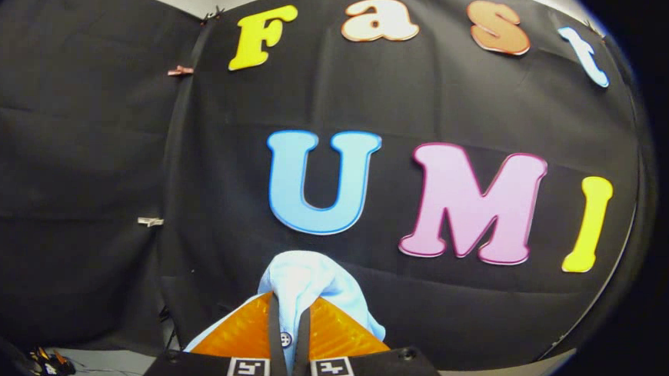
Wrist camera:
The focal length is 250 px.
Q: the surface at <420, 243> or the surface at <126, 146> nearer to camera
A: surface at <420, 243>
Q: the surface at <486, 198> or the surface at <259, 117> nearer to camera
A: surface at <486, 198>
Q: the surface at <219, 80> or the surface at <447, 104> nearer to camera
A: surface at <447, 104>
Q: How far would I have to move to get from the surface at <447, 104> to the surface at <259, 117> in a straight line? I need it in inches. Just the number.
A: 22.4
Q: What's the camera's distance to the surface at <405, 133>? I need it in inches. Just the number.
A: 23.9
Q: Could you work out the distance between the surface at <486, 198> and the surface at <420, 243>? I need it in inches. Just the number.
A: 8.1
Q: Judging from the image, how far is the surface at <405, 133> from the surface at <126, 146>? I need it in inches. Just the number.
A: 37.2
